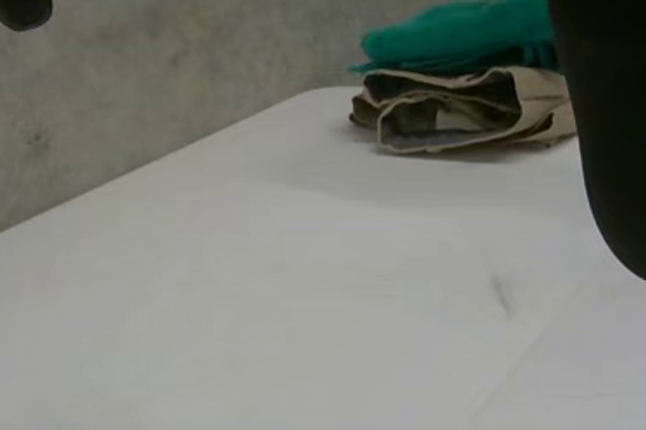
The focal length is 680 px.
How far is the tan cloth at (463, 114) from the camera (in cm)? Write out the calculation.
Actual span ≈ 6.4 cm
Endpoints: (462, 75), (464, 146)
Apparent span = sqrt((464 - 462)^2 + (146 - 75)^2) = 71 px
Distance = focal length * actual span / apparent span = 680 * 6.4 / 71 = 61.3 cm
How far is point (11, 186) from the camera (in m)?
0.700
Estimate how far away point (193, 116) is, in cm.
86.0
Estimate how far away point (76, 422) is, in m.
0.365
